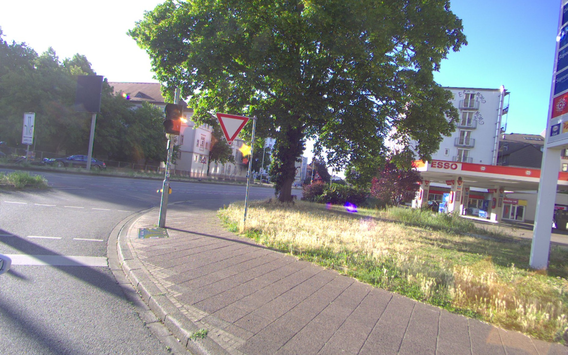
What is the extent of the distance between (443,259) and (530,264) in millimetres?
2662

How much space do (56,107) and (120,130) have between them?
24.9 ft

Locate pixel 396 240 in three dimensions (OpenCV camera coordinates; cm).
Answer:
(315, 148, 823)

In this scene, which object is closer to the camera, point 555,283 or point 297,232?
point 555,283

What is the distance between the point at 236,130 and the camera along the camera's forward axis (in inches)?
286

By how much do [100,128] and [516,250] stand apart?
153ft

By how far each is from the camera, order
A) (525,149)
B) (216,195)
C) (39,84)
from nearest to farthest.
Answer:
(216,195) → (39,84) → (525,149)

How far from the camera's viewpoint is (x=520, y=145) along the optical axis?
6871 centimetres

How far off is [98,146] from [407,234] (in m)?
42.7

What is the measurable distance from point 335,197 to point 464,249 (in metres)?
13.1

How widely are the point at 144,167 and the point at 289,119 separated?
176ft

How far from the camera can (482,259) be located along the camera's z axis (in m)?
6.67

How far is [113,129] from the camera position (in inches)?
1557

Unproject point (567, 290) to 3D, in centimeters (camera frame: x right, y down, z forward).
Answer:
(460, 165, 475)

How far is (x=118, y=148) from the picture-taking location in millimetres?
39870

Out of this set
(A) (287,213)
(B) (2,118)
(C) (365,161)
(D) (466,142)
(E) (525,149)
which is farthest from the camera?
(E) (525,149)

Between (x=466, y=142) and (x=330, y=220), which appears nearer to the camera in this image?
(x=330, y=220)

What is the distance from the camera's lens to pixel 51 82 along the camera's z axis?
118ft

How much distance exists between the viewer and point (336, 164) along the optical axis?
10.7 metres

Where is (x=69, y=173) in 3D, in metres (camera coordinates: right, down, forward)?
(-15.53, -0.85, 21.00)

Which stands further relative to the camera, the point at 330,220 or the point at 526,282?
the point at 330,220

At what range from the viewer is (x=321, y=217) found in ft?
37.8

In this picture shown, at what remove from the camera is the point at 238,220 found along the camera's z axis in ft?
28.4
